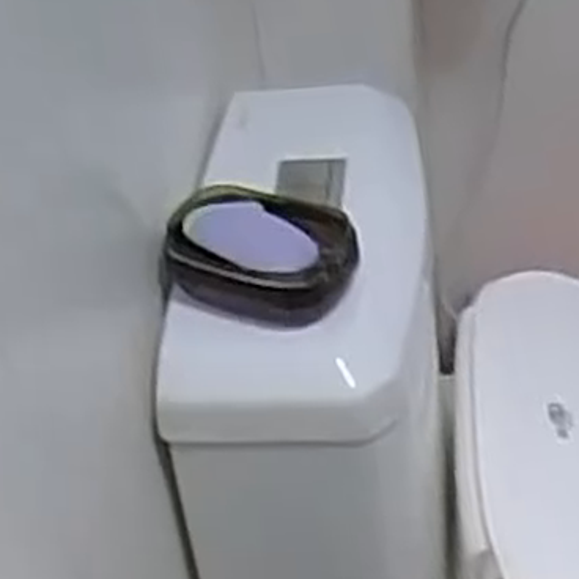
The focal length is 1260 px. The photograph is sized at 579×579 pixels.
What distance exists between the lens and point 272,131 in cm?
91.0

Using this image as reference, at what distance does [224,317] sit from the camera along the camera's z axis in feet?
2.484

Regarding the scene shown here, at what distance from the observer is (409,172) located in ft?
2.893

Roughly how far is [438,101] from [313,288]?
649 millimetres

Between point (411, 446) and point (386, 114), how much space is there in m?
0.243

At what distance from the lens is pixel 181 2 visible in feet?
3.714

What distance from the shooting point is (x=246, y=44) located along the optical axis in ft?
3.980

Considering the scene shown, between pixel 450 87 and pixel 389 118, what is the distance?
45.1cm

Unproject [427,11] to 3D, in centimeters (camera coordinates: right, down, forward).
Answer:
(13.2, -26.8, 120.7)

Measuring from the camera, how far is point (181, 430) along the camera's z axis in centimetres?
74.4

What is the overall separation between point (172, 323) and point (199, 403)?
0.053 metres

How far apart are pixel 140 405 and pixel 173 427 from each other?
0.060 m

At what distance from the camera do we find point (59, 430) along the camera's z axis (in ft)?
2.603

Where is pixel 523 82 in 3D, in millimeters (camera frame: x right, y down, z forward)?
(254, -225, 1368)

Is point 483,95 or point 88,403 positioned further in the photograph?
point 483,95

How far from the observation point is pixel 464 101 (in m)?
1.353

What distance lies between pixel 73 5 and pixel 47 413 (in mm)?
468

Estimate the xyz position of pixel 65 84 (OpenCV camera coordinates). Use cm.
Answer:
(-21.8, -20.0, 121.2)

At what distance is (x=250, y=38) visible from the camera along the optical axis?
1.208m
